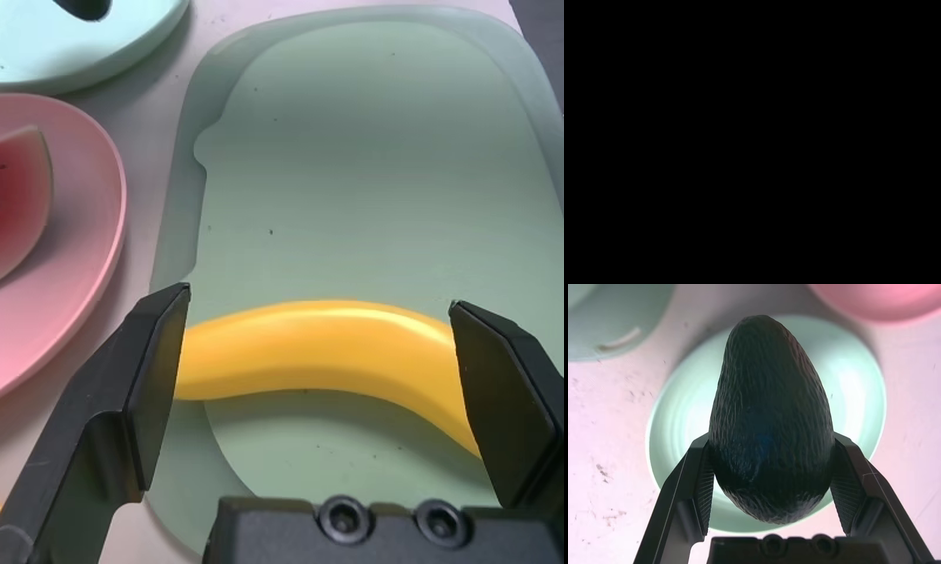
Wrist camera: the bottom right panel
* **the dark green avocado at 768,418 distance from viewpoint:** 8 cm
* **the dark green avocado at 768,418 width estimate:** 5 cm
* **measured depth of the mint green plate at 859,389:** 18 cm
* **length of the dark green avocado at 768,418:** 8 cm
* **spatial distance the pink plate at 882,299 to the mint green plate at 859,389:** 6 cm
